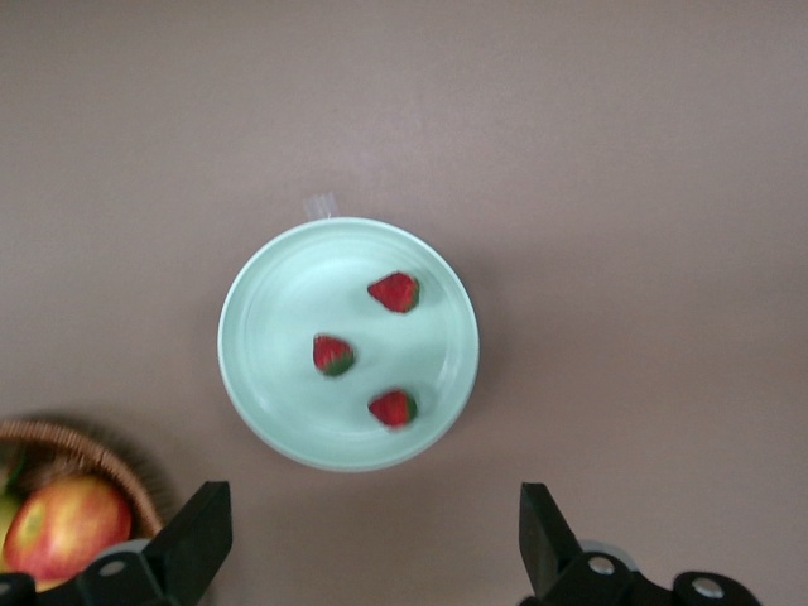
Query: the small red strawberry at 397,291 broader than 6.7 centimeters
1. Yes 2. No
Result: 2. No
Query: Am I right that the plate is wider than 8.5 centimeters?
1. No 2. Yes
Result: 2. Yes
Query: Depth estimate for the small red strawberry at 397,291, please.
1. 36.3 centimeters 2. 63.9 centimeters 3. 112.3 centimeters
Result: 1. 36.3 centimeters
